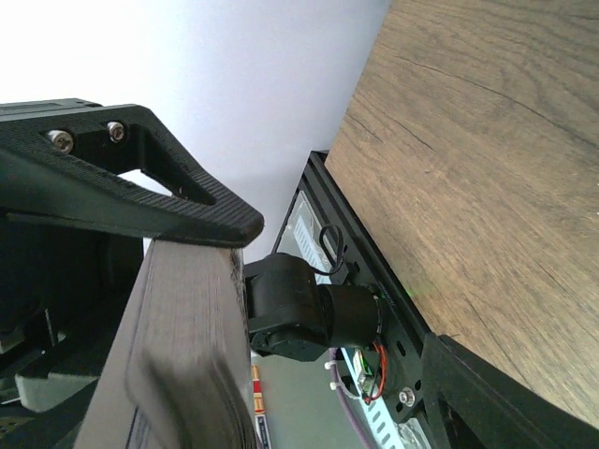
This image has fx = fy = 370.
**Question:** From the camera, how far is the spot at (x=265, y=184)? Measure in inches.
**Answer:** 24.5

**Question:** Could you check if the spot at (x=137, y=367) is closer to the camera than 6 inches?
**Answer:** Yes.

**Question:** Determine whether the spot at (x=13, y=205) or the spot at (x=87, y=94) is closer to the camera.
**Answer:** spot at (x=13, y=205)

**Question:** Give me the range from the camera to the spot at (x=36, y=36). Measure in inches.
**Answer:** 16.6

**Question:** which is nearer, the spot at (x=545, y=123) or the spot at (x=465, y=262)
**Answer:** spot at (x=545, y=123)

